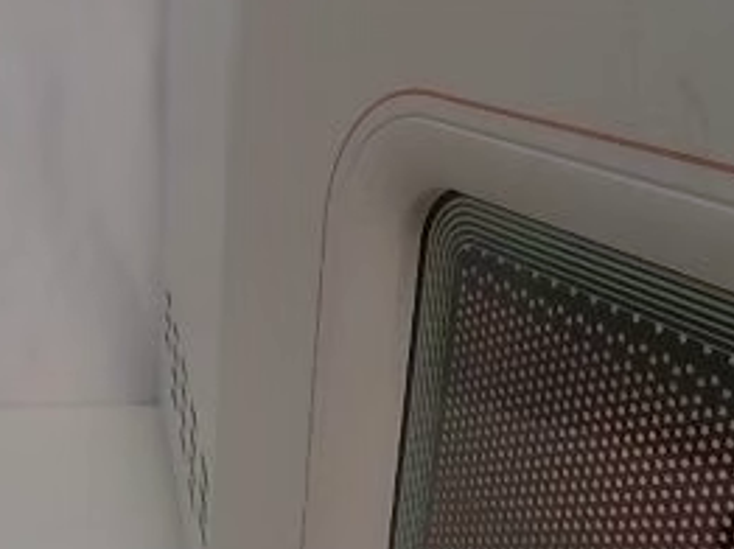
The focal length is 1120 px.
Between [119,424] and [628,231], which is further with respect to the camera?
[119,424]

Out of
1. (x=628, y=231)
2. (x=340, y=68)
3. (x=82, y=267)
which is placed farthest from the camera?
(x=82, y=267)

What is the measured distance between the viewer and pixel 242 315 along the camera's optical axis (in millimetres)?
239

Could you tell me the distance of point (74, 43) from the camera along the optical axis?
0.505 metres

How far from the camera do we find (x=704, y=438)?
153mm

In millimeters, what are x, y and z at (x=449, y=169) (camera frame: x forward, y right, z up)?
(183, 13, 17)

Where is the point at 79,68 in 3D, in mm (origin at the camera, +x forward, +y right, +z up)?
(510, -133, 95)

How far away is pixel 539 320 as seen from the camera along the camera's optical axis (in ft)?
0.584

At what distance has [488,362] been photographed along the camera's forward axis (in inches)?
7.41

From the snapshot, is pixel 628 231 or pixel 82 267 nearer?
pixel 628 231

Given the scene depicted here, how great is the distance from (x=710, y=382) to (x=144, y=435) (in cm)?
42.0

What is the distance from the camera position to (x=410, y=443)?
21.2 cm

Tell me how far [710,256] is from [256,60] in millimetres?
113

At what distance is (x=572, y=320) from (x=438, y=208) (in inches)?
1.48

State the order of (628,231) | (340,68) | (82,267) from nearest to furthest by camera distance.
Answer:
(628,231) → (340,68) → (82,267)

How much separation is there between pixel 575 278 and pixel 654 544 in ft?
0.132

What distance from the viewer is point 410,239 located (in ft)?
0.663

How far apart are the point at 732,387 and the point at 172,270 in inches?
15.16

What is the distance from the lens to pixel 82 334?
1.814 feet

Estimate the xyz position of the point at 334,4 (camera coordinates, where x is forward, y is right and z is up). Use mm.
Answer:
(201, -6, 47)

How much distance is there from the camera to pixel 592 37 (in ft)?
0.493

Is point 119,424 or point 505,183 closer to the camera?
point 505,183

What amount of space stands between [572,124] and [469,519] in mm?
77
